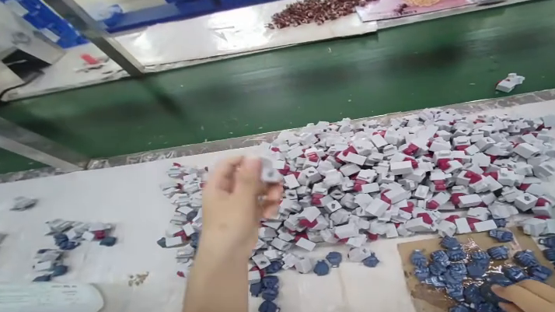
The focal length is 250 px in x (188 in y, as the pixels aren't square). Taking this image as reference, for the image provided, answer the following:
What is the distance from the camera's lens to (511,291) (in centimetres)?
15.9

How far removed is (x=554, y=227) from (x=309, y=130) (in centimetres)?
35.3

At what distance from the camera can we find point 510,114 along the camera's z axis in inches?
13.36

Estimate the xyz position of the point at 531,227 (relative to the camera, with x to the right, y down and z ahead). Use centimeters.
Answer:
(28.9, 10.5, 21.5)

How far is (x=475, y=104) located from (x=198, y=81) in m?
0.754

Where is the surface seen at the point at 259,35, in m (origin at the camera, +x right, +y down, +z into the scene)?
(-0.038, -0.463, 0.859)

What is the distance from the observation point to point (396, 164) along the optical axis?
0.275 meters

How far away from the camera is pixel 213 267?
0.194m

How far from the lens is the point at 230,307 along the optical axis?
193mm

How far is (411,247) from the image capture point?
0.260m

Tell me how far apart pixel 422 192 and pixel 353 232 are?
11.5cm

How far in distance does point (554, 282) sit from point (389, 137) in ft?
0.947

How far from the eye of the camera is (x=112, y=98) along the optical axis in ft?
3.094

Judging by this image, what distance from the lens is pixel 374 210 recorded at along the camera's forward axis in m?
0.252

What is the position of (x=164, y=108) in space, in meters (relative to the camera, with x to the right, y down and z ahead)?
(-0.345, -0.187, 0.936)

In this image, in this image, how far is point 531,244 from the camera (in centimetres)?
21.5
